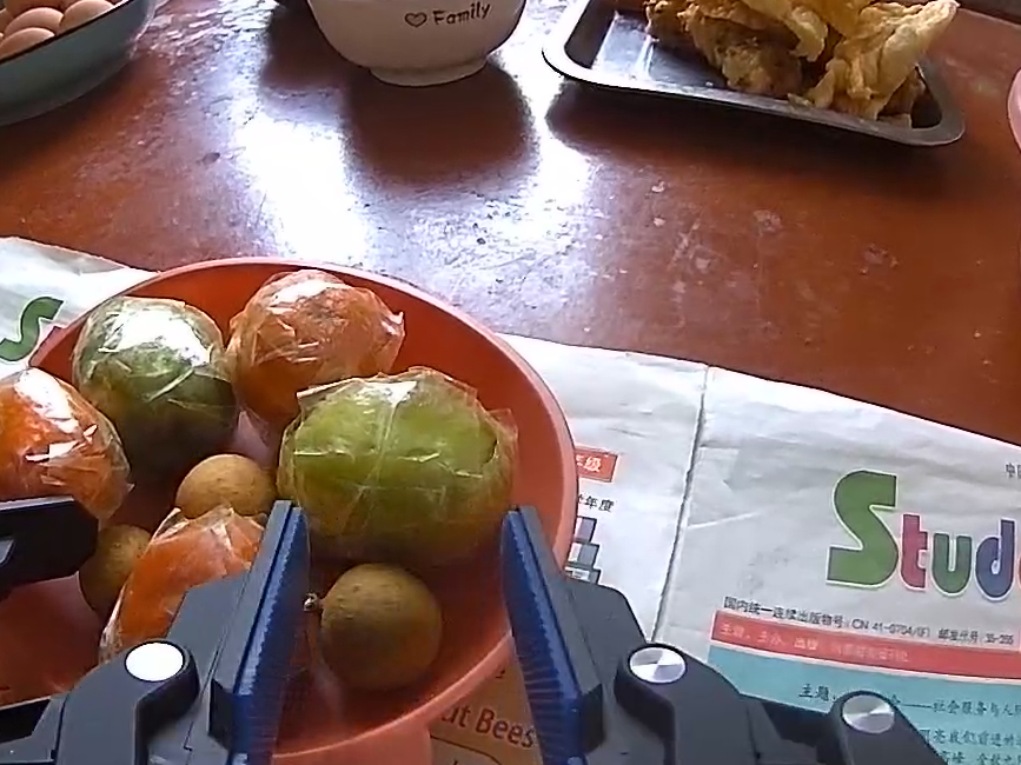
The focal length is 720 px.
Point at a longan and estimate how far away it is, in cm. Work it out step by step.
Position in the image: (377, 625)
Opposite edges: (318, 629), (443, 629)
Size in the image = 443 - 318 = 125 px
Real size: about 2.4 cm
Distance from the camera = focal length * real size / size in the image = 720 * 2.4 / 125 = 13.8 cm
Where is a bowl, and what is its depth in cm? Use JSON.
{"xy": [532, 421], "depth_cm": 16.1}
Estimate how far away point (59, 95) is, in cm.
39.9
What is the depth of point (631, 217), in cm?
24.9
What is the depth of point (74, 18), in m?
0.388
